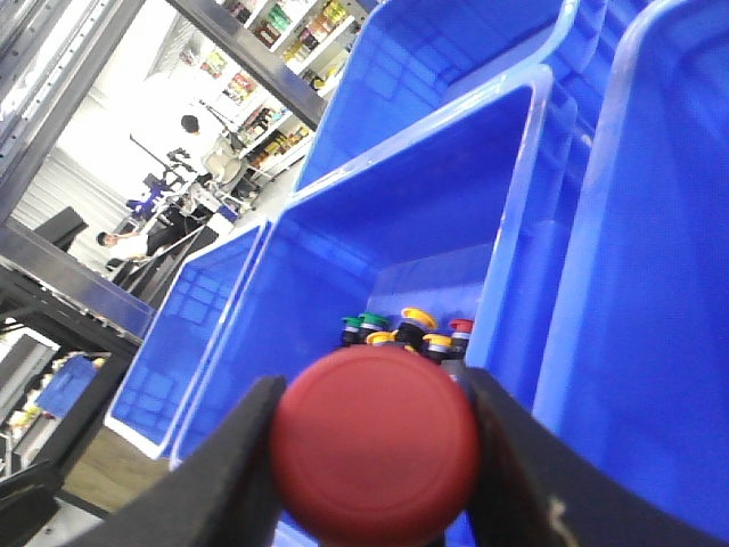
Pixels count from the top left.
Q1. Depth to the surface at (412, 203), please. Give it in centimeters.
A1. about 56.7 cm

Q2. Given the surface at (174, 329) and the surface at (584, 370), return the one farther from the camera.
A2. the surface at (174, 329)

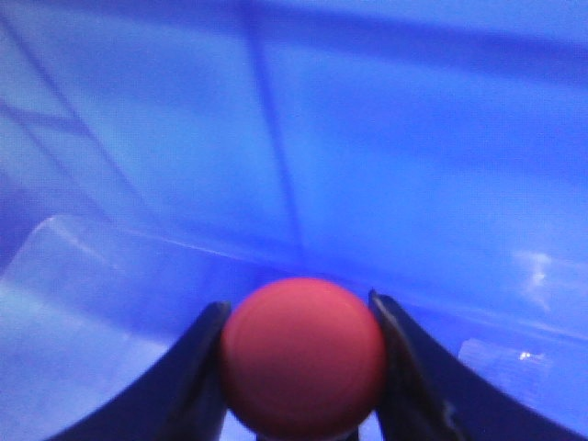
Q3. Depth to the surface at (351, 356), please. Give it in centimeters.
A3. about 9.7 cm

Q4. Given the surface at (387, 336) and the surface at (114, 129), return the one farther from the camera.
A4. the surface at (114, 129)

